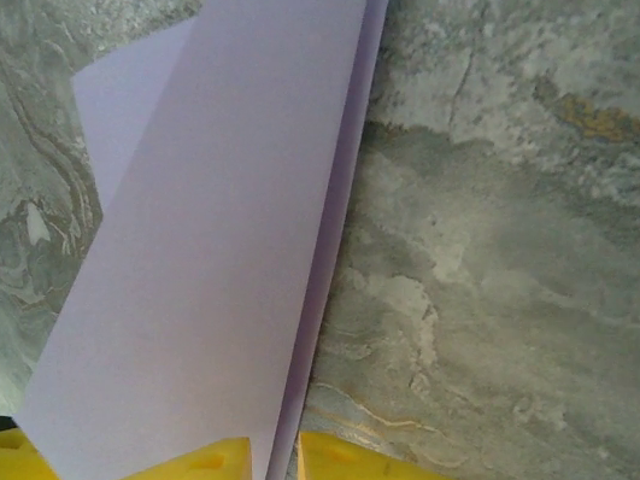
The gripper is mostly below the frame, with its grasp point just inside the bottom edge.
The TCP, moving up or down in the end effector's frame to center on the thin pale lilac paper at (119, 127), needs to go 5.4cm up.
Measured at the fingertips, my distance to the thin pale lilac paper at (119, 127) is 10.2cm.
